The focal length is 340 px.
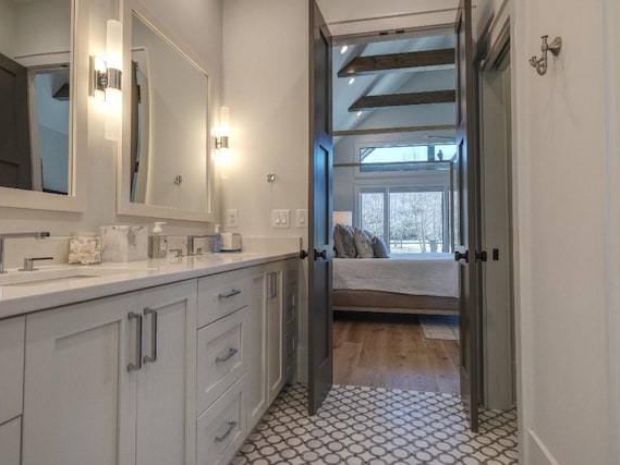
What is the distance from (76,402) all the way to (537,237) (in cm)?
135

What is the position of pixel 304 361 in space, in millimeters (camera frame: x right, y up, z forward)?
(-35, -877, 2297)

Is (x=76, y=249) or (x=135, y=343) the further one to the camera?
(x=76, y=249)

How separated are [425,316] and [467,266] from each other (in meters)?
2.49

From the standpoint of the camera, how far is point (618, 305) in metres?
0.70

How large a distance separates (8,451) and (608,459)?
3.99 ft

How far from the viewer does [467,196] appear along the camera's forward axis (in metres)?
1.70

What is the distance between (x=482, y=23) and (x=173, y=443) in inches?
94.5

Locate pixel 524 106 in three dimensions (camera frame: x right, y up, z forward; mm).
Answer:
(784, 461, 1202)

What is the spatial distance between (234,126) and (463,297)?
191cm

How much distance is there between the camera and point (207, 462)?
115 cm

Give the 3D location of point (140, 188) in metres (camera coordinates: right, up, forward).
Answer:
(-0.83, 0.21, 1.69)

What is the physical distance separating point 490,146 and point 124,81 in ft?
6.27

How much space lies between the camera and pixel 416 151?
7062 mm

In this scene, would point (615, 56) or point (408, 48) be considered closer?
point (615, 56)

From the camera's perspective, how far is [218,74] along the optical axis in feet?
7.99

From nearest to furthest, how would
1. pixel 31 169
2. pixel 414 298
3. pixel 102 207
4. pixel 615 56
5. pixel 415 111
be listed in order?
pixel 615 56 < pixel 31 169 < pixel 102 207 < pixel 414 298 < pixel 415 111

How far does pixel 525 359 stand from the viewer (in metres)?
1.20

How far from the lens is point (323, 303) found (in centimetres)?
208

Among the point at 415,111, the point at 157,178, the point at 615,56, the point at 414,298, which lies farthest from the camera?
the point at 415,111

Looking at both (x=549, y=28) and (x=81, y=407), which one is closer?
(x=81, y=407)

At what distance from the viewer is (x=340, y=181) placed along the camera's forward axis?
739 centimetres

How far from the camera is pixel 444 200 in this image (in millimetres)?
7115
